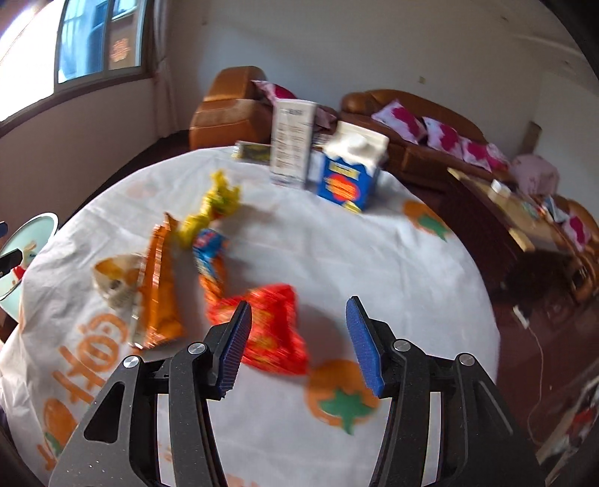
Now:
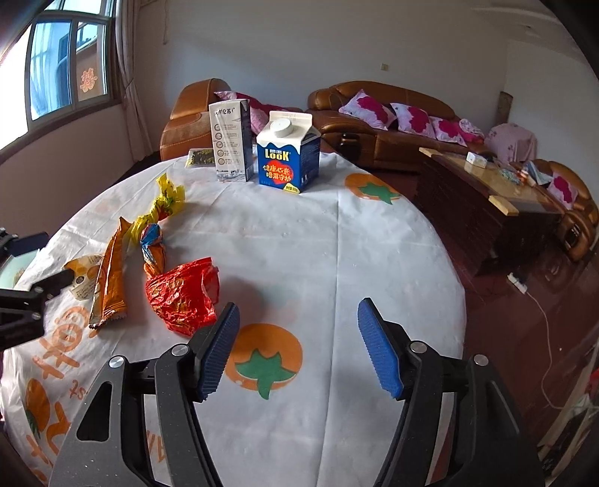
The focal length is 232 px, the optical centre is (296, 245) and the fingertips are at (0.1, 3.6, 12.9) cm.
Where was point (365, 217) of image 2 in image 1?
[424, 252]
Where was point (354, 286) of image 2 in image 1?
[420, 325]
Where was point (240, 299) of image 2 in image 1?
[317, 332]
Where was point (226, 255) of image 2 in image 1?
[296, 279]
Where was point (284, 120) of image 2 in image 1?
[357, 136]
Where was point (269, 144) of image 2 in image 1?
[338, 157]
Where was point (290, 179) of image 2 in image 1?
[354, 198]
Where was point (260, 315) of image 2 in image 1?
[339, 351]
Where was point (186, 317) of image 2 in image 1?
[273, 356]
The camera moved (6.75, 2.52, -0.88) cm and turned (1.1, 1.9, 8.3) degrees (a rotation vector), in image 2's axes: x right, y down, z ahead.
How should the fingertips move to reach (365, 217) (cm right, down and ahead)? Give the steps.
In image 1: (424, 252)
Lens distortion: too large to triangulate
Estimated depth ~ 27.5 cm
Right of the camera ~ 8.5 cm
Down from the camera ~ -3.4 cm
From the fingertips = (right, down, depth) - fingertips = (8.5, -3.4, 27.5) - (0.1, 3.6, 12.9) = (8.4, -7.0, 14.6) cm
Is that point where the fingertips would close? no
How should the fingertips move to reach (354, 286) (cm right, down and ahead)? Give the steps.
In image 1: (420, 325)
Lens distortion: too large to triangulate
Estimated depth ~ 19.1 cm
Right of the camera ~ 5.0 cm
Down from the camera ~ 3.4 cm
From the fingertips = (right, down, depth) - fingertips = (5.0, 3.4, 19.1) - (0.1, 3.6, 12.9) = (4.9, -0.2, 6.2) cm
Is that point where the fingertips would close? no
